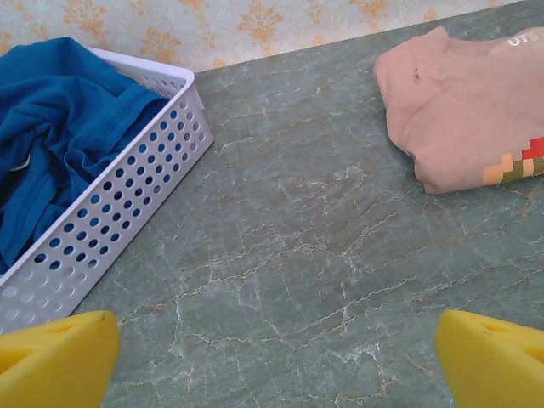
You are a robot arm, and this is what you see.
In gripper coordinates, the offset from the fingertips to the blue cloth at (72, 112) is 21.2 cm left, 0.5 cm up and 28.0 cm forward.
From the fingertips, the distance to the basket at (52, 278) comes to 25.0 cm.
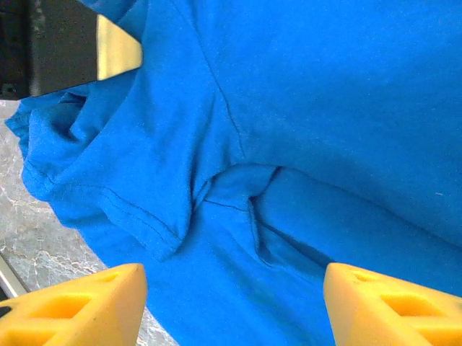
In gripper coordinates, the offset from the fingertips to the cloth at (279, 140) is 2.5 cm right, 1.9 cm up and 7.9 cm forward.
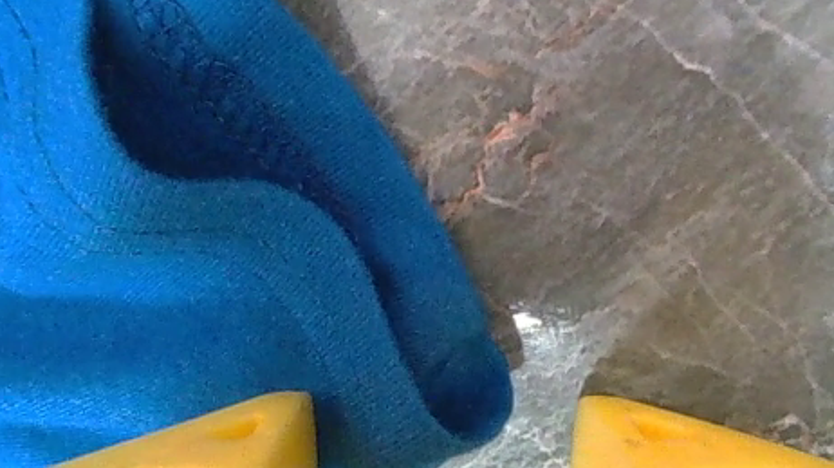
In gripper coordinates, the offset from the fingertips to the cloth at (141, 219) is 3.7 cm left, 2.9 cm up and 0.4 cm forward.
